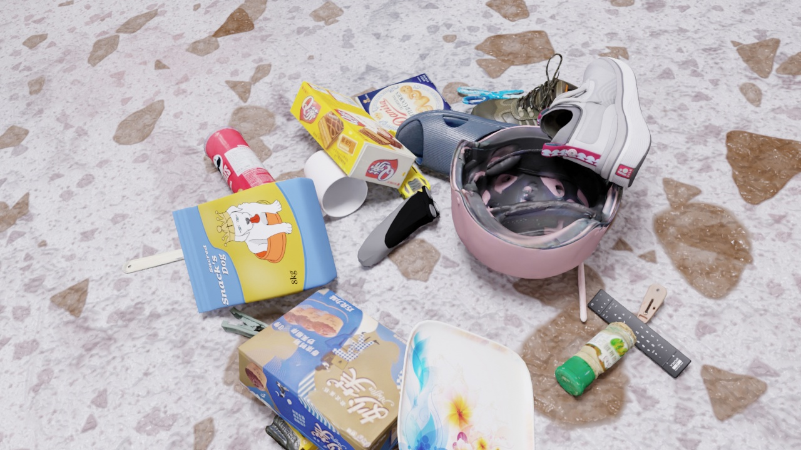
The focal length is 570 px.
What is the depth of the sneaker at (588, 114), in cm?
78.9
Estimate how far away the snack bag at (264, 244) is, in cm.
81.6
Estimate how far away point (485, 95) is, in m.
1.034
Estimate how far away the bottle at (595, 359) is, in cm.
72.6
